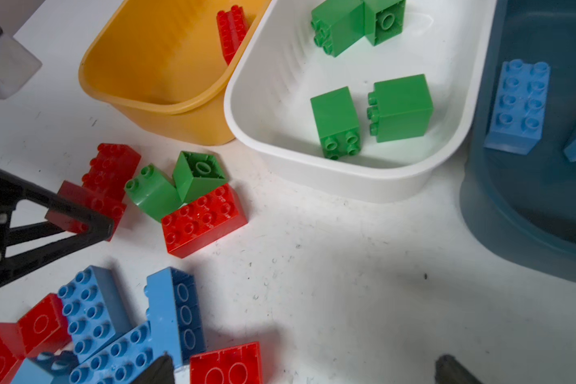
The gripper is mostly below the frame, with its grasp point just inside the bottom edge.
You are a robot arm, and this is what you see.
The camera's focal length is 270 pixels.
**so is the yellow-orange container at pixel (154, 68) left of the tool tip or what
True or false?**
True

**How far left/right must the TCP travel to sit in line with the green cube at pixel (399, 111)? A rough figure will do.**
Right by 72 mm

**Would the gripper still be short of the yellow-orange container after advancing 570 mm in the direction it points? True or false?**
False

**To point my fingers straight at the green cube at pixel (399, 111), up or down in my image?**
Up

**If the gripper moves 68 mm in the direction it points, is it still short of the green cube at pixel (399, 111), or not? True or false?**
True

